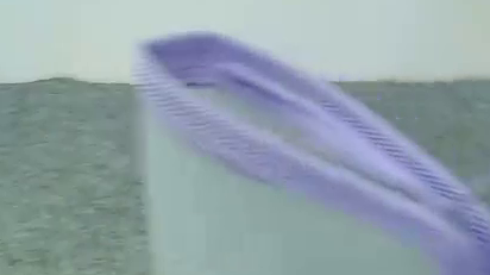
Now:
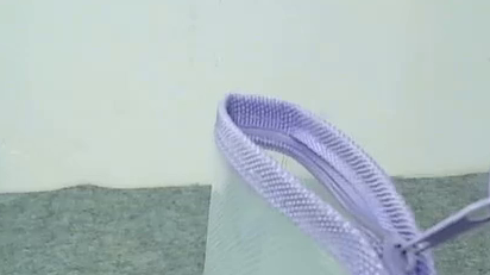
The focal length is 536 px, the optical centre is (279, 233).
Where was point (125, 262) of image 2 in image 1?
[102, 165]
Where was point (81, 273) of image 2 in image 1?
[57, 175]
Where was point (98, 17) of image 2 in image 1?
out of view
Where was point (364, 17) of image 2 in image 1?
out of view
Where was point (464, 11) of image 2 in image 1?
out of view
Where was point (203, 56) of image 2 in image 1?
out of view
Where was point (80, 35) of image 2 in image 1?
out of view
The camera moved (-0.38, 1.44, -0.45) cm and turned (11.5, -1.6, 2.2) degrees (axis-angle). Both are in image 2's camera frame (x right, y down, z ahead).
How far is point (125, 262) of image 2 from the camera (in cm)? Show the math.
In image 1: (102, 165)
Lens distortion: small
With the camera's turn undone = (102, 165) rotated by (-11.5, 1.6, -2.2) degrees = (119, 280)
Disparity in y = 280 - 262 = 18 px
Pixels from centre = 280 - 233 = 47 px
Depth = (focal length * move down - pixels from centre * move ahead) / disparity = (536 * 1.44 - 47 * (-0.45)) / 18 = (771.84 - (-21.15)) / 18 = 792.99 / 18 = 44.1 cm
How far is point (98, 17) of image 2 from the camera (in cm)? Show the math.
In image 1: out of view, so can't triangulate
Estimated depth ~ 43.9 cm
